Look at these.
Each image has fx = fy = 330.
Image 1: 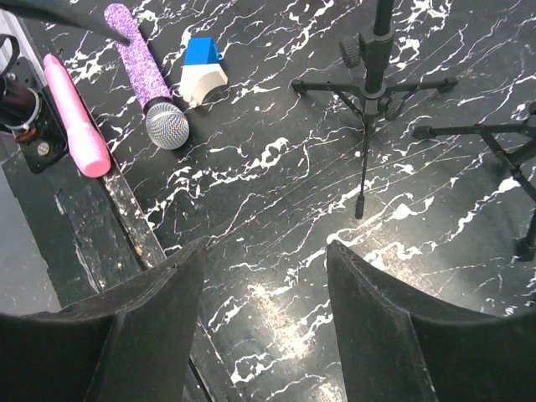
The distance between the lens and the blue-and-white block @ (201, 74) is 40 centimetres.
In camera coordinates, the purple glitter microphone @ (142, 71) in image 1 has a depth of 42 centimetres.
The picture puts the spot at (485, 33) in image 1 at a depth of 36 centimetres.
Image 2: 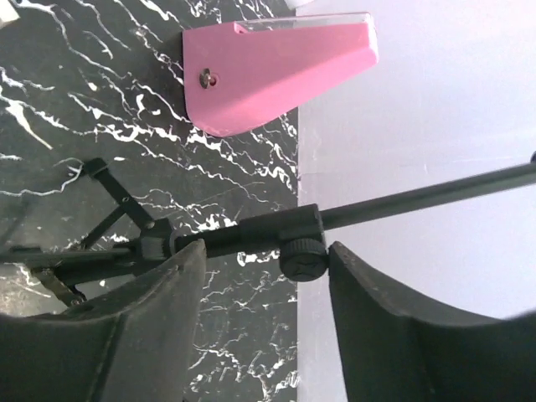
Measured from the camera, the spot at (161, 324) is 9 centimetres away.
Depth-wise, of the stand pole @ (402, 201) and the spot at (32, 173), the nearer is the stand pole @ (402, 201).
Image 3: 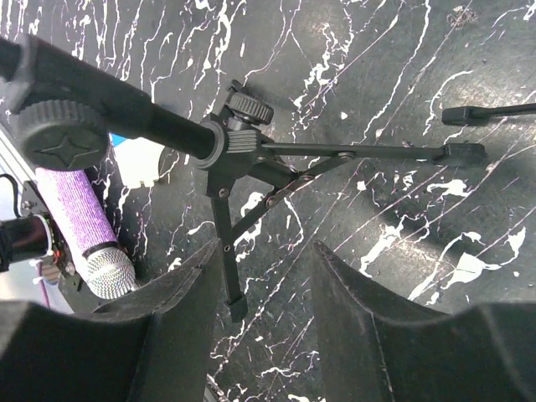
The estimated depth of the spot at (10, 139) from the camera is 55 centimetres.
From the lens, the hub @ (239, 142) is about 15 centimetres away.
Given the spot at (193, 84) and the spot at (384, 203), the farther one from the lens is the spot at (193, 84).
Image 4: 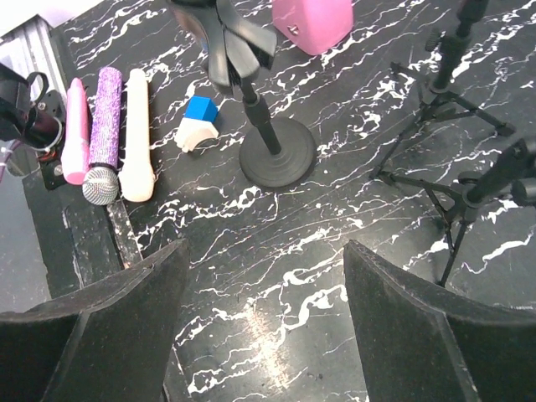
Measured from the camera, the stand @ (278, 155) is 46 centimetres away.
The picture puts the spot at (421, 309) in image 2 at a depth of 7 centimetres.
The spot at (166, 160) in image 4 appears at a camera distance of 51 centimetres.
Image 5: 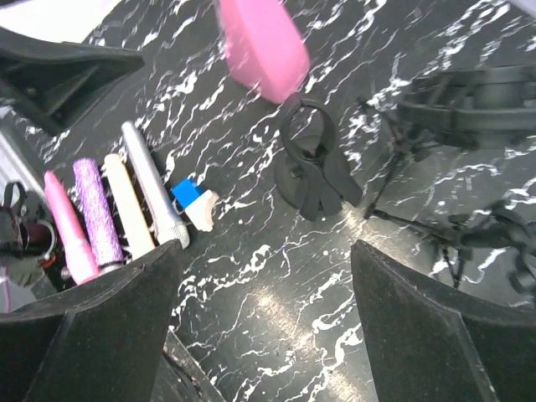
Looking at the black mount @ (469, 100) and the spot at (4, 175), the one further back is the spot at (4, 175).
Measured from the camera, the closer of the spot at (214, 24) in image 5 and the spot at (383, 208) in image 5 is the spot at (383, 208) in image 5.
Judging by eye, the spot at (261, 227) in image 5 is 50 centimetres from the camera.
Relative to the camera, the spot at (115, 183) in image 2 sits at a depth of 22 centimetres.
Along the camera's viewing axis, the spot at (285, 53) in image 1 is 42 centimetres out.
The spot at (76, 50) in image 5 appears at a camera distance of 20 centimetres.
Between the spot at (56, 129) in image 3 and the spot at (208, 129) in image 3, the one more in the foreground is the spot at (56, 129) in image 3.
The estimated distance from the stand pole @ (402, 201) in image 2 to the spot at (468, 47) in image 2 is 57 centimetres.
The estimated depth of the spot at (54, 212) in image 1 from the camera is 45 centimetres.
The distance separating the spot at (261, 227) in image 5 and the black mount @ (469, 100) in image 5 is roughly 36 centimetres.
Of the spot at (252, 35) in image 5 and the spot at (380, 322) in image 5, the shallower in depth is the spot at (380, 322) in image 5.
